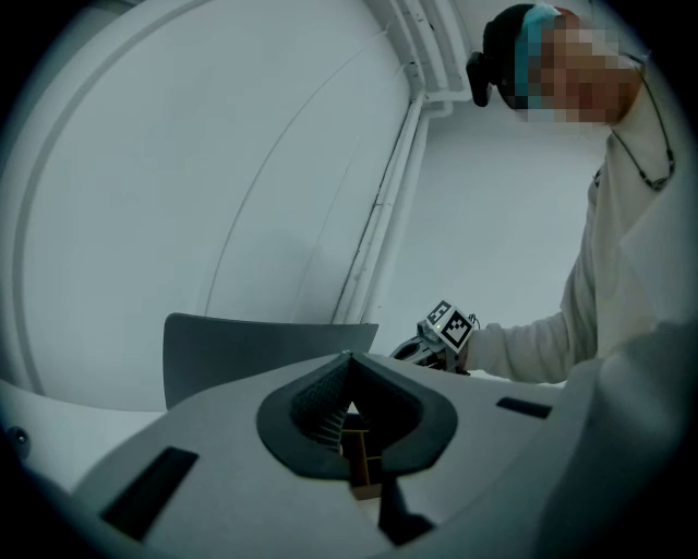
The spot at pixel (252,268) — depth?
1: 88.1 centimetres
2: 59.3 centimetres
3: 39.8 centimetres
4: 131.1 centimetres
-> 3
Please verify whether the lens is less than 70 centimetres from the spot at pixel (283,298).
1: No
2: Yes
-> 2
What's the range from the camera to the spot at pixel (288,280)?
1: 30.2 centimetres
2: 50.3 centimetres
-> 2
